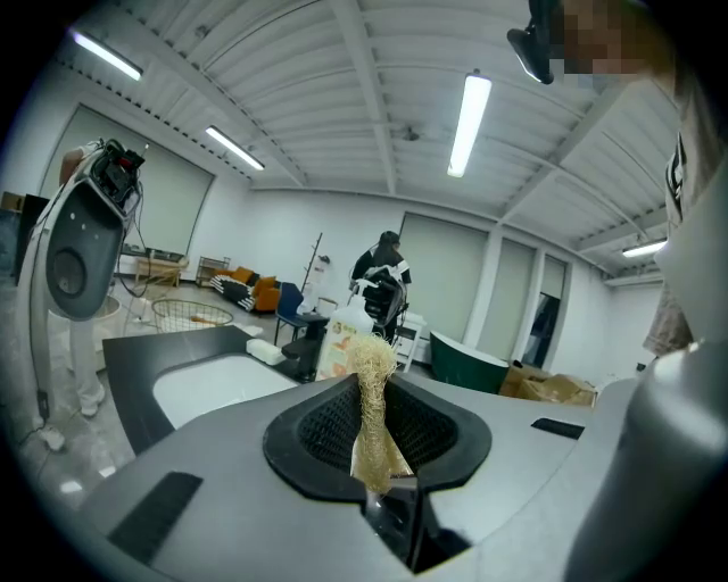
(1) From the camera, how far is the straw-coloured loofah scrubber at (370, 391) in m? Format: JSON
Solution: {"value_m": 0.09}
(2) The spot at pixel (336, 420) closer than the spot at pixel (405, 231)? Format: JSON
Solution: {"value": true}
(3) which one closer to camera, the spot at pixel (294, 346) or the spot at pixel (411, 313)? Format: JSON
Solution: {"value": "spot at pixel (294, 346)"}
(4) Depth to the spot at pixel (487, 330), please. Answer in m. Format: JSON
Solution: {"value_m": 2.73}
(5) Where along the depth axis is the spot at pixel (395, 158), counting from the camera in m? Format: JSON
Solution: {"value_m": 2.23}
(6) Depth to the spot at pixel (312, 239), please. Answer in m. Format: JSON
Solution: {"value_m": 3.40}
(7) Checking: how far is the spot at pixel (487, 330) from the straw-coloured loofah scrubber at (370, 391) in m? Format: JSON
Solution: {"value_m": 3.44}
